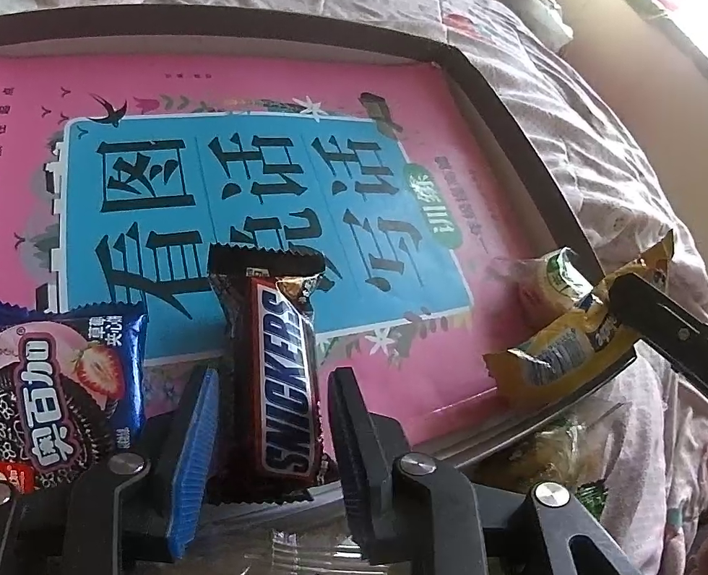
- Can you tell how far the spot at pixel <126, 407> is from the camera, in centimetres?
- 9.9 centimetres
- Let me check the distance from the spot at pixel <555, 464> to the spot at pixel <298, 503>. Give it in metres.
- 0.087 metres
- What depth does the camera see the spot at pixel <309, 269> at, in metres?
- 0.149 metres
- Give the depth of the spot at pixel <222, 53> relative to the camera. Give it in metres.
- 0.210 metres
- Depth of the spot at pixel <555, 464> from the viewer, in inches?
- 5.3 inches
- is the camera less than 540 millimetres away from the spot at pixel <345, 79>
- Yes
